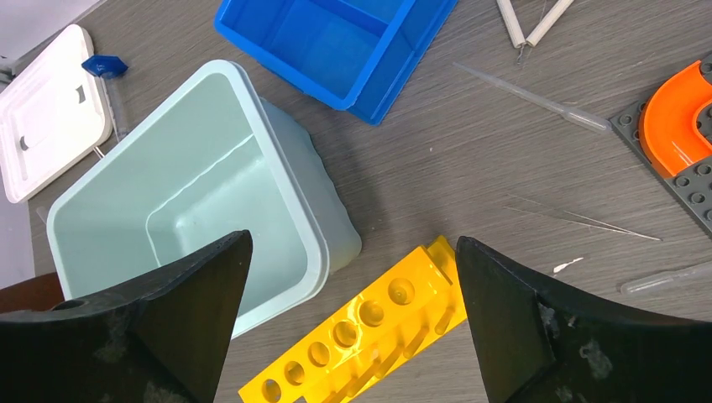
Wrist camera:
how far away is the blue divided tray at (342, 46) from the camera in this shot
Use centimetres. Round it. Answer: 42 cm
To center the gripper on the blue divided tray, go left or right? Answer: Left
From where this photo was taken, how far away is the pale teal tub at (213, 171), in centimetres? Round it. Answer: 44 cm
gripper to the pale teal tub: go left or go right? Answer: Left
